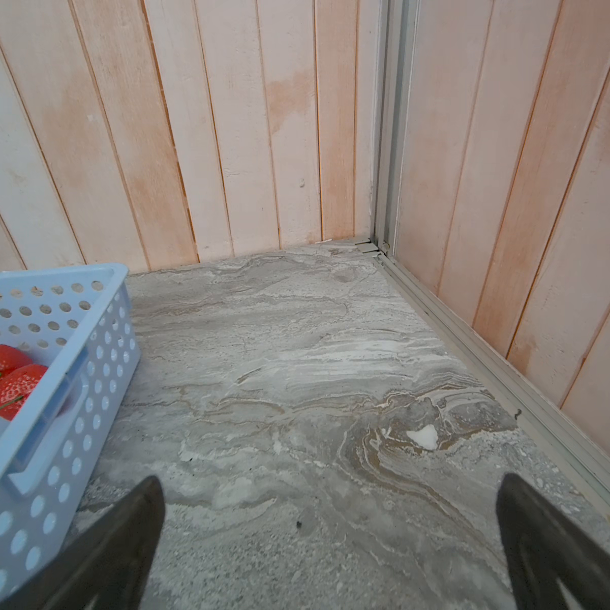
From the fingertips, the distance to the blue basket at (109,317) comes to 22 centimetres.
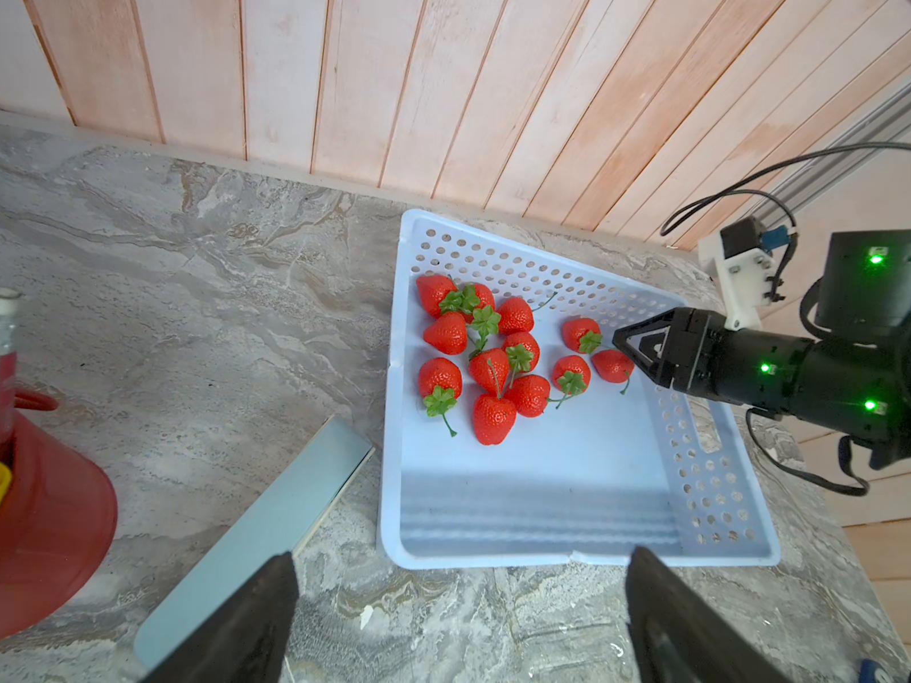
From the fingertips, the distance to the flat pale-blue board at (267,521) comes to 16 centimetres.
